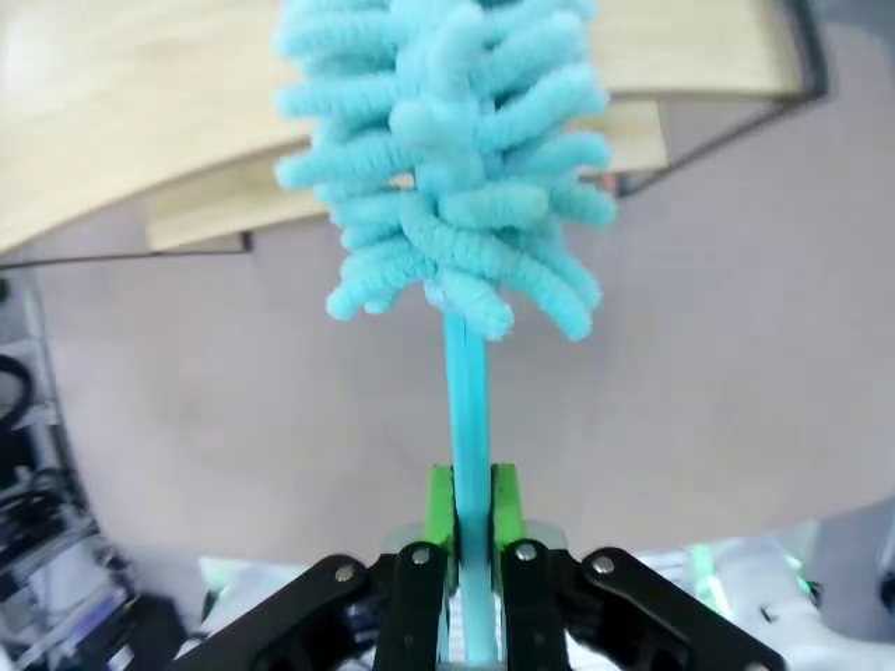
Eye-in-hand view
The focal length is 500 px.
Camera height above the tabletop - 0.496 m
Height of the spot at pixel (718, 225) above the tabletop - 0.000 m
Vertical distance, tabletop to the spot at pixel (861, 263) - 0.000 m
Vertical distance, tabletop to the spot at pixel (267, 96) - 0.343 m
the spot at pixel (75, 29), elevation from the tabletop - 0.341 m
